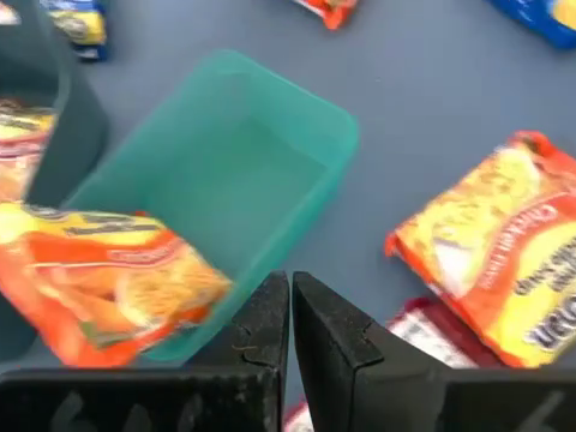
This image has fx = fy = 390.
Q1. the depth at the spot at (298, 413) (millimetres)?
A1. about 227 mm

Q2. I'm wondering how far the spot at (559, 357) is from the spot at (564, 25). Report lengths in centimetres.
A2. about 23.7 cm

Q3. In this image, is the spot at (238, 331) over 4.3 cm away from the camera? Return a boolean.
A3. true

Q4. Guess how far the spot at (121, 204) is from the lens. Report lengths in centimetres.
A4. about 27.5 cm

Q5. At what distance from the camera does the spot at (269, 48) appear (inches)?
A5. about 13.9 in

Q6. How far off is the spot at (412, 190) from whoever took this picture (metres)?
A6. about 0.293 m

